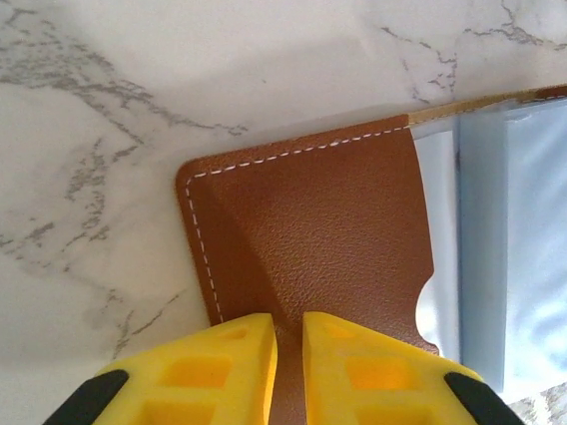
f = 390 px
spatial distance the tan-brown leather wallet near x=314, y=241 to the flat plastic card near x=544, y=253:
69 mm.
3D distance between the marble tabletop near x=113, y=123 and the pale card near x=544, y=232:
111 mm.
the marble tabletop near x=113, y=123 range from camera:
70 mm.
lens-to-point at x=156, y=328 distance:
82 mm.
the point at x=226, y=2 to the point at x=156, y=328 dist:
67 mm.
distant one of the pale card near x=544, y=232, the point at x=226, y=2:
The pale card near x=544, y=232.
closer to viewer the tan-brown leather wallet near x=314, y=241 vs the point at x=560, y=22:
The tan-brown leather wallet near x=314, y=241.
